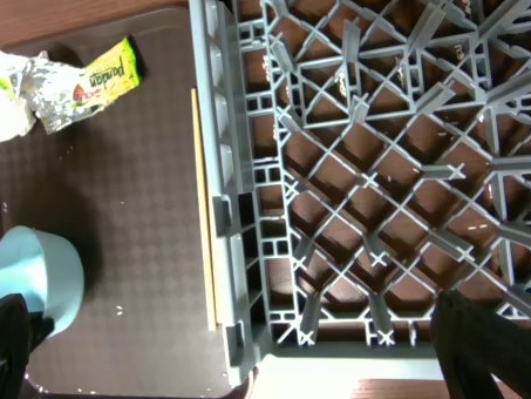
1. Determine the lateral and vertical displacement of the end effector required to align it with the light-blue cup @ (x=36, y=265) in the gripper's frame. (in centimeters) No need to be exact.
To line the gripper up with the light-blue cup @ (x=36, y=265) in its own frame, it should move 20 centimeters to the left and 16 centimeters down.
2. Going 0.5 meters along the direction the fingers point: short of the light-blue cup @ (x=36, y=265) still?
no
